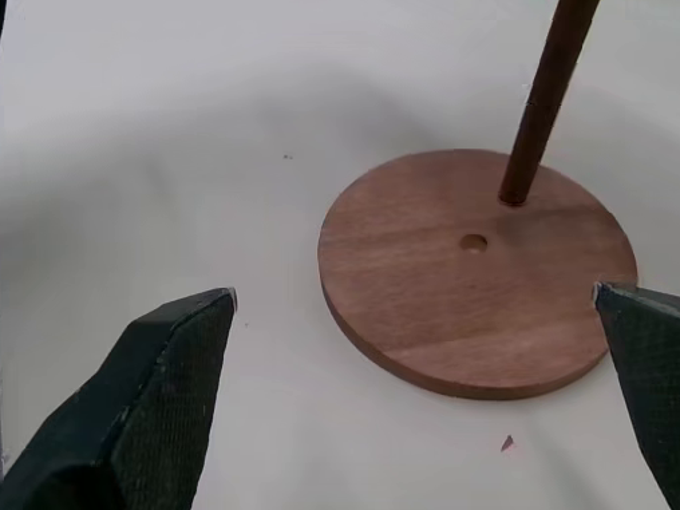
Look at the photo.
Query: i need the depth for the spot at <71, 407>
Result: Depth: 6.3cm.
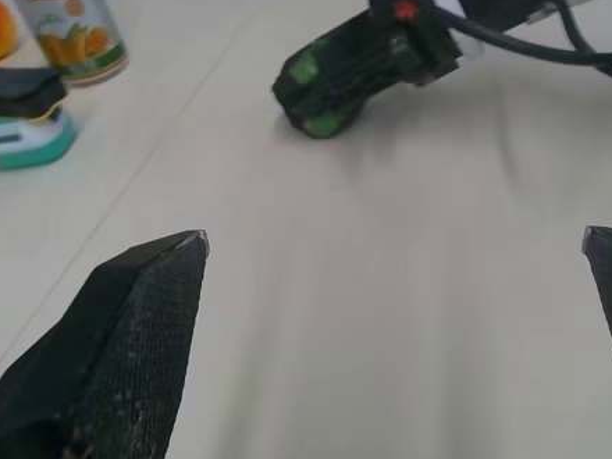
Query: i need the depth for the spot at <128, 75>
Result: Depth: 47.3cm.
